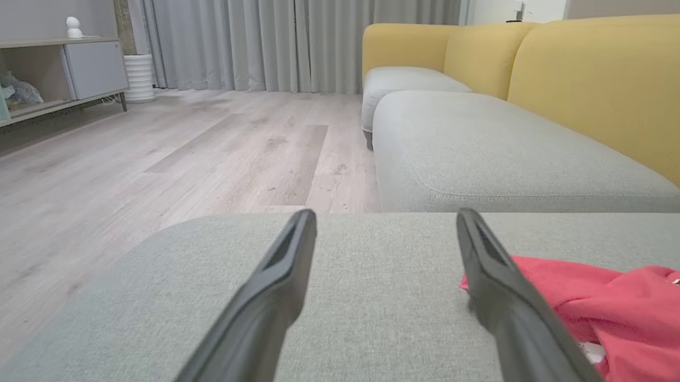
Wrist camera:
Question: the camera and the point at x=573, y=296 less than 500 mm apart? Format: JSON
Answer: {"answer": true}

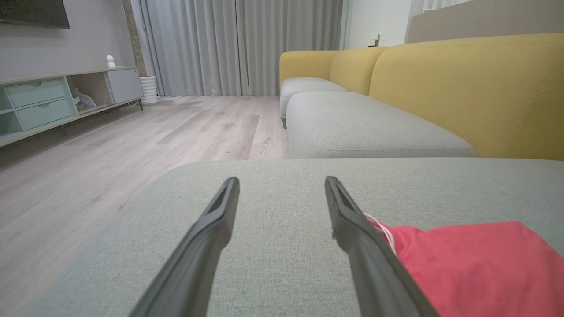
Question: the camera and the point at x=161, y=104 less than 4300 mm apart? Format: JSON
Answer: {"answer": true}

